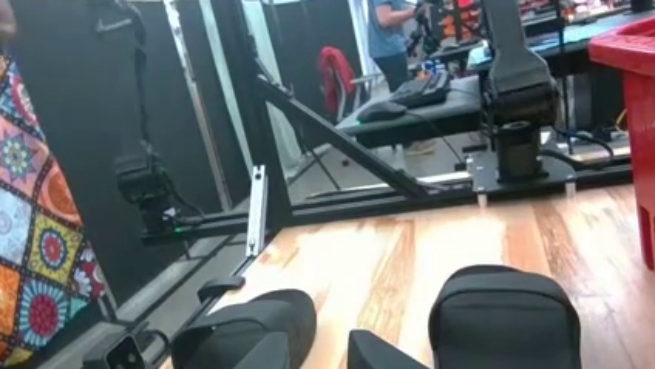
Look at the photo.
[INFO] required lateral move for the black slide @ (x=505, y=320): right
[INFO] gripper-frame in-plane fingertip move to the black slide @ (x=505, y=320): right by 6 inches, then down by 4 inches
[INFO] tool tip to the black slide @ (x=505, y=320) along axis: 9 inches
